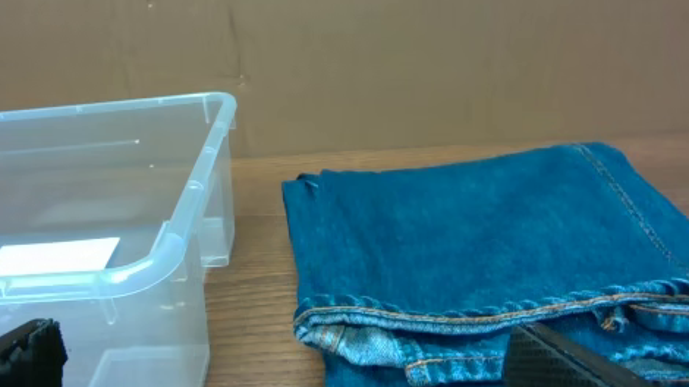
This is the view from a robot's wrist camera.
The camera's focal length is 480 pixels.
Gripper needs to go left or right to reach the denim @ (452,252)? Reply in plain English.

The answer is right.

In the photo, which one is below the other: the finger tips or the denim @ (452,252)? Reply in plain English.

The finger tips appear below the denim @ (452,252) in the photo.

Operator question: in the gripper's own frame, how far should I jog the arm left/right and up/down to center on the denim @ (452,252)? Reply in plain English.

You'd move 4.7 inches to the right and 4.7 inches down.

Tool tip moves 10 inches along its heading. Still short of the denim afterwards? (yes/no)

no

